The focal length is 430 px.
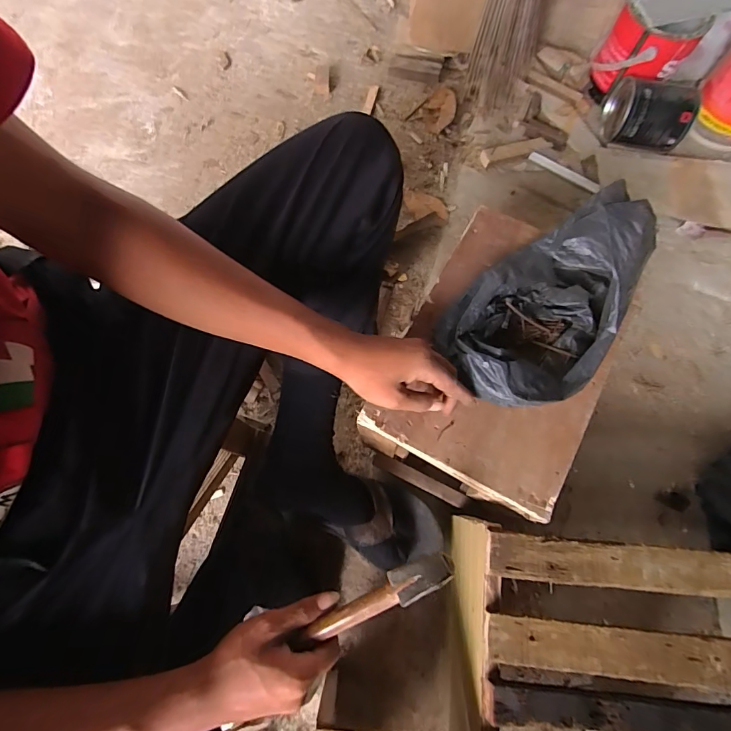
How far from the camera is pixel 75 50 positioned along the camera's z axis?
93.1 centimetres

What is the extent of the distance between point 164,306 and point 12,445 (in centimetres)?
14.6

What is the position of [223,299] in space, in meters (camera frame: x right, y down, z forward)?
(-0.121, -0.056, 0.363)

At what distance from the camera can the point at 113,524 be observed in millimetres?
351

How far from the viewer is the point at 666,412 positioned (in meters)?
0.695

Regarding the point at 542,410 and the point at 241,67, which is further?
the point at 241,67

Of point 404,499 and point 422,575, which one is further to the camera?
point 404,499

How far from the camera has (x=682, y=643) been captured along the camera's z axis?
1.449 ft

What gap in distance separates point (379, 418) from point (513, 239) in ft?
0.931

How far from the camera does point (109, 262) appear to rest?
32.6 cm

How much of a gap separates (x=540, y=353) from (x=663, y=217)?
563 mm

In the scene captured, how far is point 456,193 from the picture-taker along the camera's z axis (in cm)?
83.2

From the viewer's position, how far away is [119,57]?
3.029ft

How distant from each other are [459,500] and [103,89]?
1074mm

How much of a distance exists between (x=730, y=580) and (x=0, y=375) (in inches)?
27.72

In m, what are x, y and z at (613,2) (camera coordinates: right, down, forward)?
(0.492, -0.717, 0.846)

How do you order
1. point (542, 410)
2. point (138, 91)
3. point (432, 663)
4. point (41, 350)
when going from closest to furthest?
point (41, 350)
point (542, 410)
point (432, 663)
point (138, 91)

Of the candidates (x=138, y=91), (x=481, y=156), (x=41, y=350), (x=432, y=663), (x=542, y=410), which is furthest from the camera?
(x=138, y=91)

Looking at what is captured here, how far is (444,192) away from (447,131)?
0.152 m

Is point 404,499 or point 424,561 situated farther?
point 404,499

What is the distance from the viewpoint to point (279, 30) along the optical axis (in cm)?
96.3

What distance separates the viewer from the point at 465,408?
1.545 ft

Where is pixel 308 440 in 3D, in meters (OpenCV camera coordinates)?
(-0.075, 0.099, 0.567)
